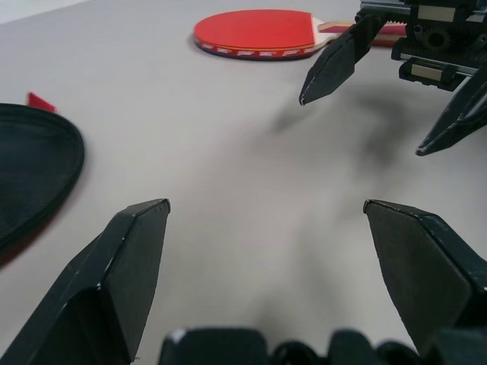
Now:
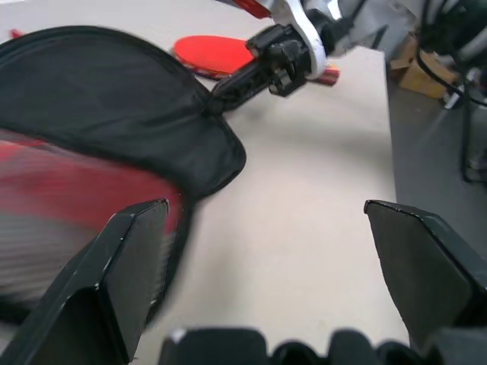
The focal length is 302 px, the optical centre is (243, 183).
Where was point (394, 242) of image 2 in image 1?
on the gripper
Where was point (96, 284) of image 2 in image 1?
on the gripper
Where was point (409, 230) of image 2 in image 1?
on the gripper
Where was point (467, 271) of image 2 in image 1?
on the gripper
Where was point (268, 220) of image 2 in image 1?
[270, 252]
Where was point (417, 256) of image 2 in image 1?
on the gripper
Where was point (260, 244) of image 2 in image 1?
[250, 291]
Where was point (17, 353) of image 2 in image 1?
on the gripper
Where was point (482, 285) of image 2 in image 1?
on the gripper
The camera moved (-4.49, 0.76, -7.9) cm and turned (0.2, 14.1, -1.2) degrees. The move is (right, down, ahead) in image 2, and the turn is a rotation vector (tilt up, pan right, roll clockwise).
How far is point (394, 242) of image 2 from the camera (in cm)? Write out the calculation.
In image 1: it moves with the camera, so can't triangulate
Depth by eye ≈ 8.7 cm
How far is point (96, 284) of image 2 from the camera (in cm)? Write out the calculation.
In image 1: it moves with the camera, so can't triangulate
Depth by eye ≈ 5.8 cm
